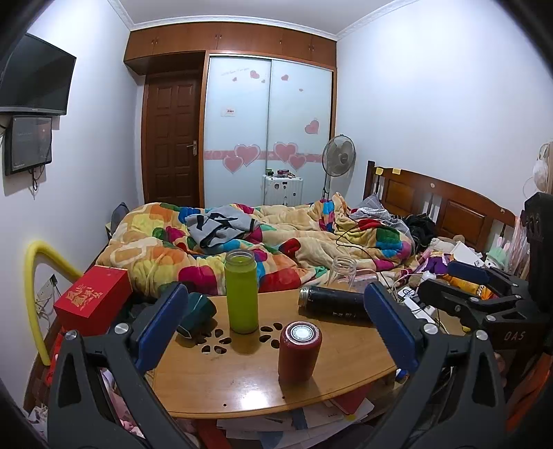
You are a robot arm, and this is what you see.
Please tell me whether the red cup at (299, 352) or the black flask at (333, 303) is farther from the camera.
black flask
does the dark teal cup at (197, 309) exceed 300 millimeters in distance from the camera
Yes.
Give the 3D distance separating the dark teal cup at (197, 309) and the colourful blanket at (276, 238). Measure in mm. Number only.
643
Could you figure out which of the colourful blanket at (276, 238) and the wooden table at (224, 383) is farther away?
colourful blanket
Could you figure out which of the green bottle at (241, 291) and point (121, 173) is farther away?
point (121, 173)
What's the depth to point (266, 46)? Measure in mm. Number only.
1807
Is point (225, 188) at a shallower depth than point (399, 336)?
No.
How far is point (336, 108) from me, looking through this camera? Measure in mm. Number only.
2266
